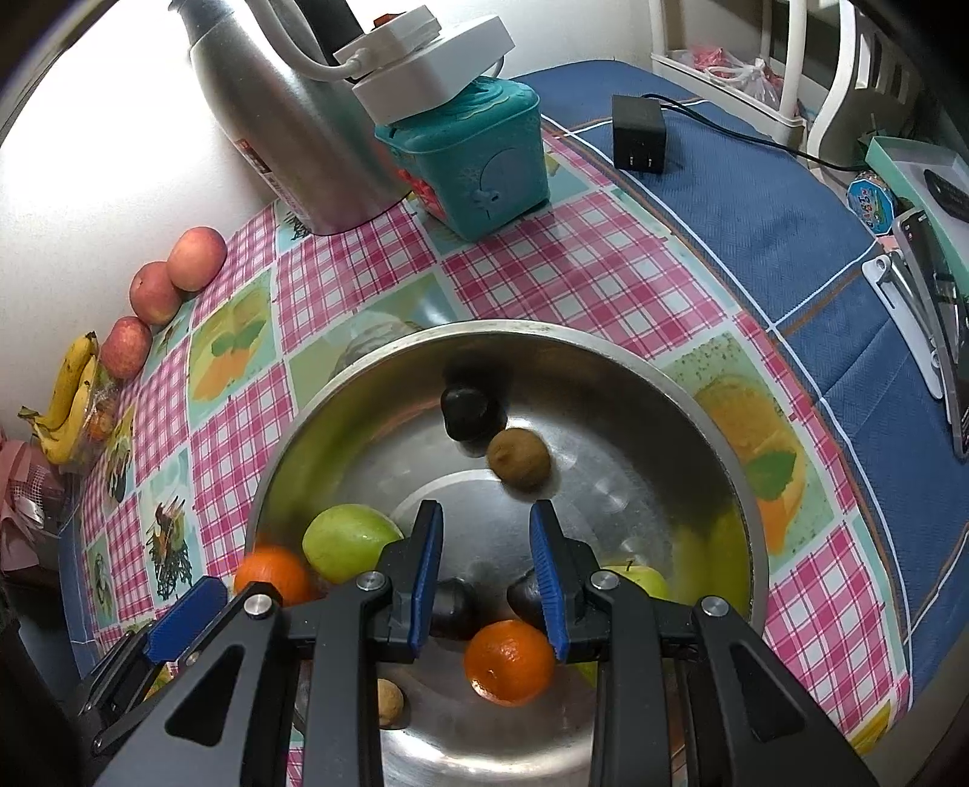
Operator: Copying the photo's arrangement of the green mango located at <350, 542> and the black adapter located at <638, 141> onto a shelf, which side would the green mango located at <350, 542> occupy, right or left?
Robot: left
Operator: Pushing the black adapter located at <638, 141> leftward: does that bring it nearer the image centre?
Robot: yes
Operator: If the picture loses rows of pixels from its top, does the black adapter located at <638, 141> outlast the dark plum located at <464, 412>?
Robot: no
Operator: If you spun the picture half a turn, which of the small brown fruit located at <518, 457> or the black adapter located at <638, 141> would sit lower in the frame?
Robot: the black adapter
Operator: If a loop walks image rows from top to bottom, which of the green mango located at <350, 542> or the dark plum located at <464, 412> does it hit first?
Robot: the dark plum
